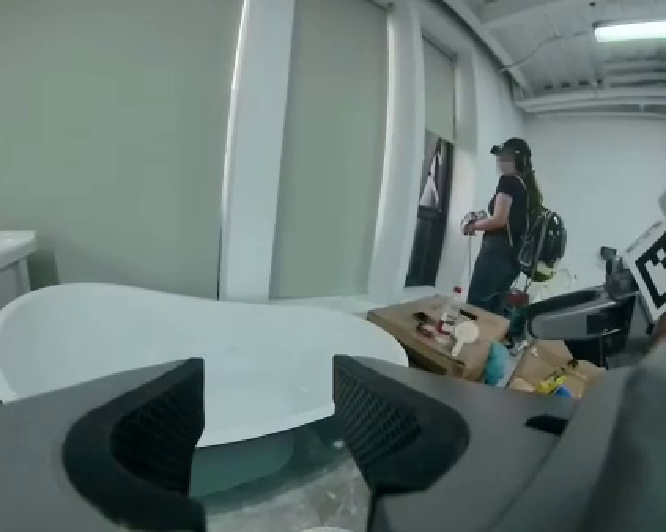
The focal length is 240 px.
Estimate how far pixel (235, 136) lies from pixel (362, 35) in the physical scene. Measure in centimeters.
119.5 centimeters
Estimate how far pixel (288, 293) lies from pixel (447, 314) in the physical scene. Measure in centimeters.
81.8 centimeters
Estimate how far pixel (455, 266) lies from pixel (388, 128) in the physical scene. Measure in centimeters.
131.9 centimeters
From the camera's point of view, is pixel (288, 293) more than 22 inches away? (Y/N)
Y
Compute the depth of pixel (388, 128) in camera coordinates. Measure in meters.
1.444 meters
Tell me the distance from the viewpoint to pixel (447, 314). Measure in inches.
37.6 inches
